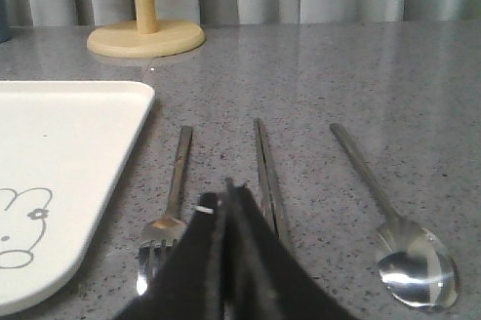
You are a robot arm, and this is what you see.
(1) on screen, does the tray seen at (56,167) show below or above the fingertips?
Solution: Above
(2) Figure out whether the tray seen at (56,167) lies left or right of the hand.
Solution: Left
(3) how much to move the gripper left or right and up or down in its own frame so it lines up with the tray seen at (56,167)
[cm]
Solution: 11.5 cm to the left, 9.0 cm down
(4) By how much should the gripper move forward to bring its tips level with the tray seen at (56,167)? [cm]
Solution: 19.3 cm
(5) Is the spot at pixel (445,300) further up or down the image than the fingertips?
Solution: Down
